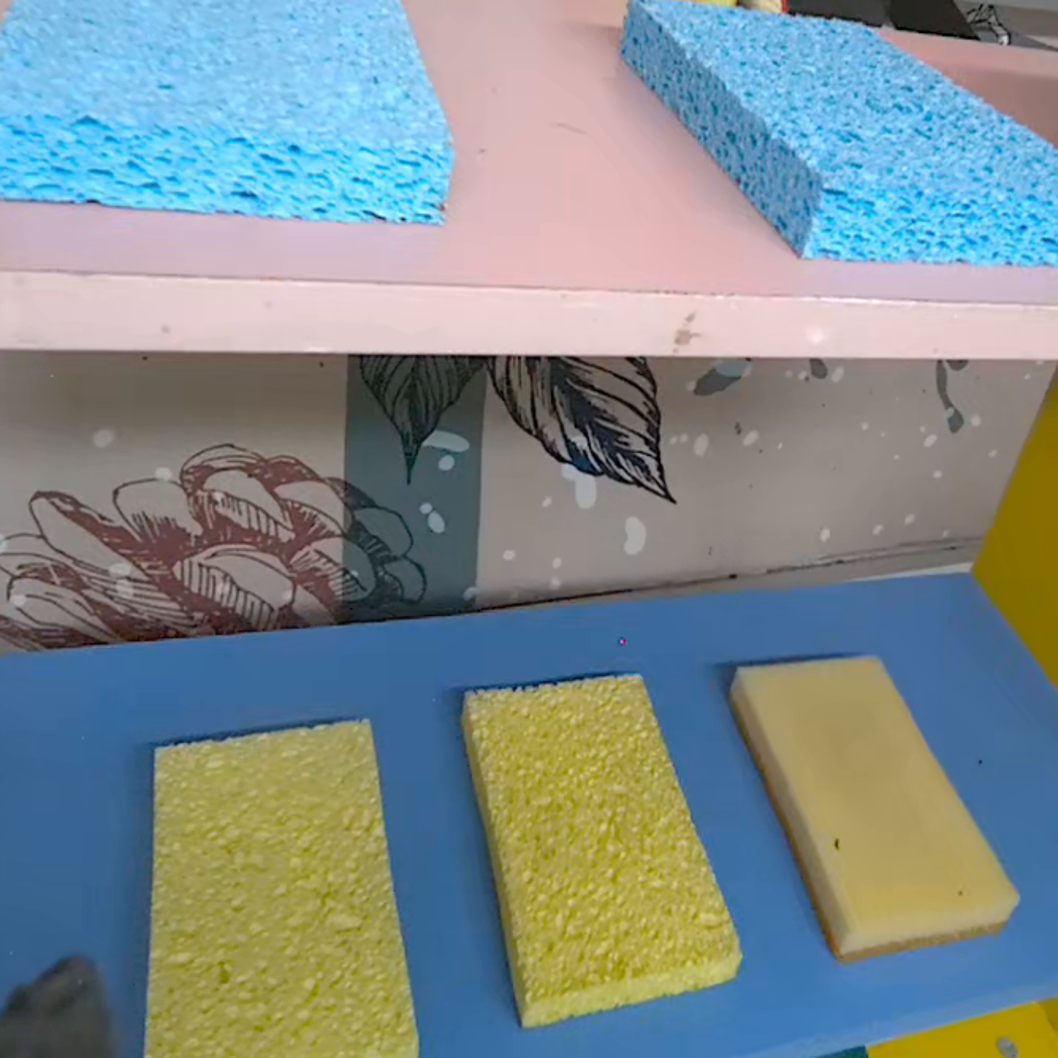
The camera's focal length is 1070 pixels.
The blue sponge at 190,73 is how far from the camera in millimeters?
Roughly 188 millimeters
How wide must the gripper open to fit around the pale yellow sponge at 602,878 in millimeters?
Roughly 76 millimeters
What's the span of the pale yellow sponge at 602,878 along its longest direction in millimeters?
Roughly 118 millimeters
